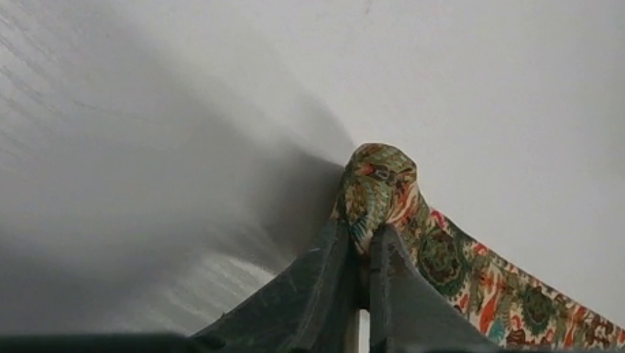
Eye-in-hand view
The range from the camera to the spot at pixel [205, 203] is 14.5 centimetres.
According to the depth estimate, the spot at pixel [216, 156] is 14.5 centimetres from the camera.
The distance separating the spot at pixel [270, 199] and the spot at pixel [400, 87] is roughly 6.1 centimetres.
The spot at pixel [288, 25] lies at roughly 15.4 centimetres from the camera.
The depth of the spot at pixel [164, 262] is 14.1 centimetres.
